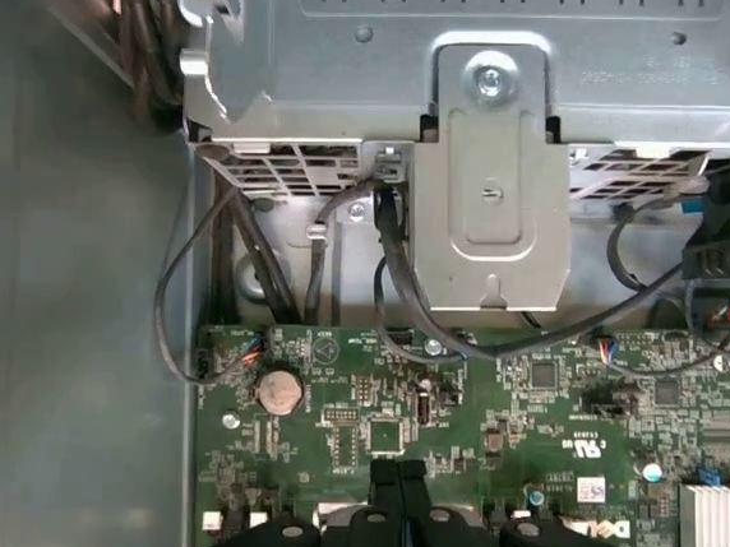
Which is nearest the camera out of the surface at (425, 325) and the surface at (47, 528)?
The surface at (47, 528) is nearer.

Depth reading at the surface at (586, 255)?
Somewhere near 0.252 meters.

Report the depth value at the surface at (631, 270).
0.252 meters, roughly.

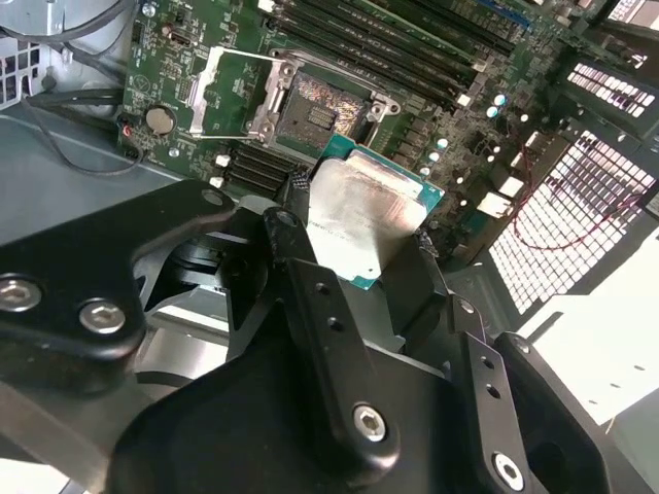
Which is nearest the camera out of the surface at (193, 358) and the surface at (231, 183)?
The surface at (231, 183) is nearer.

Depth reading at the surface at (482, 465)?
Somewhere near 0.064 meters.

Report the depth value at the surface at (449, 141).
0.319 meters, roughly.

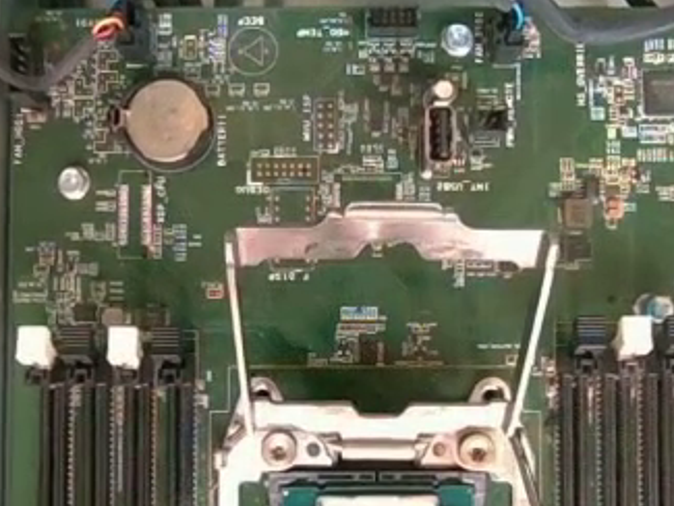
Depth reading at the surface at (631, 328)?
Somewhere near 0.181 meters.

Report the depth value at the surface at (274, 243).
0.201 meters, roughly.

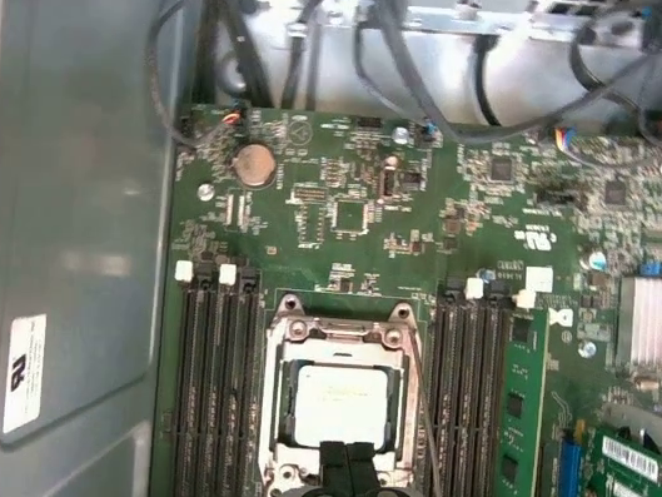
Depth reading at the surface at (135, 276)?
Somewhere near 0.212 meters.

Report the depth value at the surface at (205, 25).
0.266 meters, roughly.

